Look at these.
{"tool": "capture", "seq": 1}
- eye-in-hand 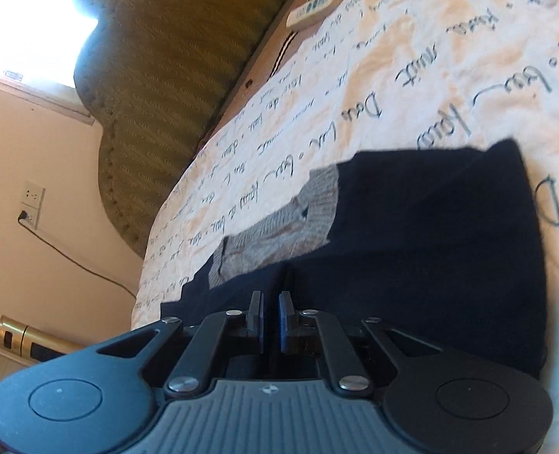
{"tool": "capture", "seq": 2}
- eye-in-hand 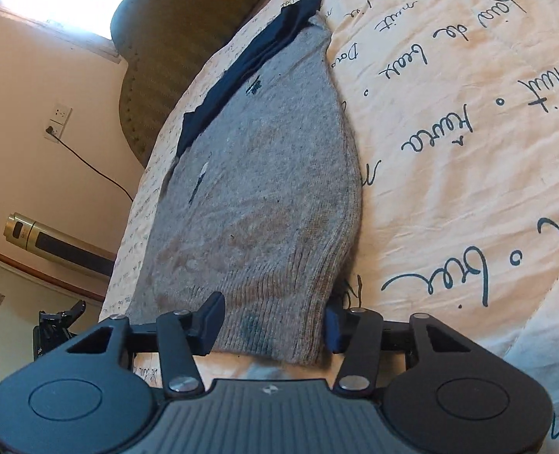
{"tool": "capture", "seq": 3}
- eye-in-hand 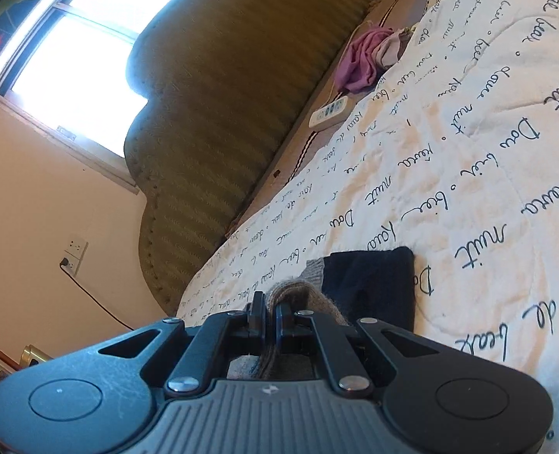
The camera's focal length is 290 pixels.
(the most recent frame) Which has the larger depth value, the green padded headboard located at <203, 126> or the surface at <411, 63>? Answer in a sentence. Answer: Comparing the green padded headboard located at <203, 126> with the surface at <411, 63>, the object at greater depth is the green padded headboard located at <203, 126>.
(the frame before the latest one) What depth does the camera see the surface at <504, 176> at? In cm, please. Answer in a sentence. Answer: The camera is separated from the surface at <504, 176> by 9.0 centimeters.
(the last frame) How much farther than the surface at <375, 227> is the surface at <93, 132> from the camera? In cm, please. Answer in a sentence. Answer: The extra depth of the surface at <93, 132> over the surface at <375, 227> is 71.4 centimeters.
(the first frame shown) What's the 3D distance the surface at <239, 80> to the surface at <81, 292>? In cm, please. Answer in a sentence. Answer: The vector from the surface at <239, 80> to the surface at <81, 292> has a length of 95.5 centimeters.
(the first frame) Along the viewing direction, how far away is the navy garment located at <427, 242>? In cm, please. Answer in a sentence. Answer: The navy garment located at <427, 242> appears at a camera distance of 12.7 centimeters.
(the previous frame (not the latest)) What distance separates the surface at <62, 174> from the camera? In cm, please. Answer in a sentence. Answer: The surface at <62, 174> sits 100.3 centimeters from the camera.
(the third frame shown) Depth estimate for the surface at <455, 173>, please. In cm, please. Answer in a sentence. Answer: The surface at <455, 173> lies at roughly 21.2 centimeters from the camera.
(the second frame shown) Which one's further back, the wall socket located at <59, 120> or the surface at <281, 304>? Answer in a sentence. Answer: Of the pair the wall socket located at <59, 120> and the surface at <281, 304>, the one farther out is the wall socket located at <59, 120>.
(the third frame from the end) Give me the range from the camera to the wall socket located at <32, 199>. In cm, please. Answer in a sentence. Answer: From where the picture was taken, the wall socket located at <32, 199> is about 76.7 centimeters away.
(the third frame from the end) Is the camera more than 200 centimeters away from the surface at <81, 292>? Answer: No.
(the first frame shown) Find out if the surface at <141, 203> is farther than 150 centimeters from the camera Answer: No.
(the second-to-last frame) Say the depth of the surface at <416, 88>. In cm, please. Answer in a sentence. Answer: Along the camera's viewing axis, the surface at <416, 88> is 14.0 centimeters out.
